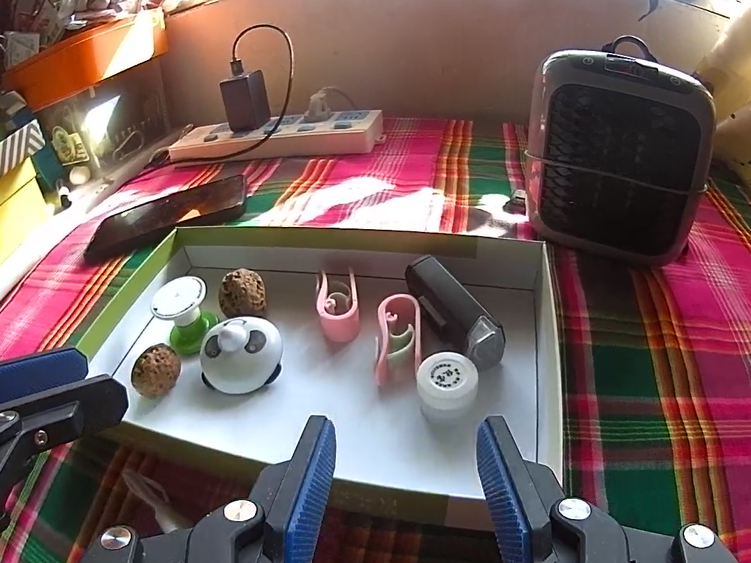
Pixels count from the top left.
**I'm curious how wide the white cap seen at <446, 376> is. Tell me briefly.**
Around 2.6 centimeters across.

**How far does the small heater seen at <620, 130> lie from the point of view of this shot? Answer in a sentence.**
Its depth is about 20.6 centimeters.

